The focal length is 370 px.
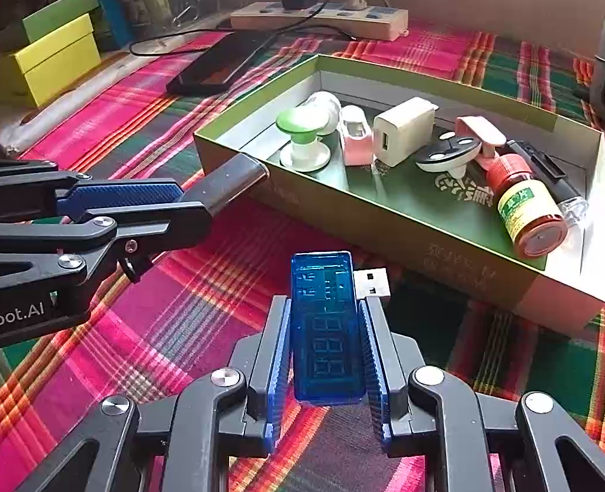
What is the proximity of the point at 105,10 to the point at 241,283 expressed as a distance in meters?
0.586

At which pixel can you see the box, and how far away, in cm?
(473, 268), 14.8 cm

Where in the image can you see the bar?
(233, 176)

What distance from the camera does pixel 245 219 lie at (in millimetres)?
215

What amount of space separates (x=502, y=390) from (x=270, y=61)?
0.379 metres

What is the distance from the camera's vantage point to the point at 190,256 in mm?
202

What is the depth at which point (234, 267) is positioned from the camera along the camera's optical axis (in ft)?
0.635

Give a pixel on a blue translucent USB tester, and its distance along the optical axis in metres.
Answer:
[328,322], 0.117 metres

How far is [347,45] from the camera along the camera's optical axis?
373 millimetres

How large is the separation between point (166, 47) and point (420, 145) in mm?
449

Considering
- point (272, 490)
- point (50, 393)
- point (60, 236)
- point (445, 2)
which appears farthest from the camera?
point (445, 2)

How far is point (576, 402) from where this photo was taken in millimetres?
119

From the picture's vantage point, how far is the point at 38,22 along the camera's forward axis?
0.359 m

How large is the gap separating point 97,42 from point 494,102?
647 millimetres

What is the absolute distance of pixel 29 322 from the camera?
0.243 ft

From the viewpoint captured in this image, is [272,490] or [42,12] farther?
[42,12]

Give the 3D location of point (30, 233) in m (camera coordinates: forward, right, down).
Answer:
(0.087, -0.082, -0.002)

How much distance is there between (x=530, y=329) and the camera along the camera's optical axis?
0.147 meters

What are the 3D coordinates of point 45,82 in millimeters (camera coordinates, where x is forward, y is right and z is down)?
(411, -397, -236)

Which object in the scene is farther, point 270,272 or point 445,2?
point 445,2
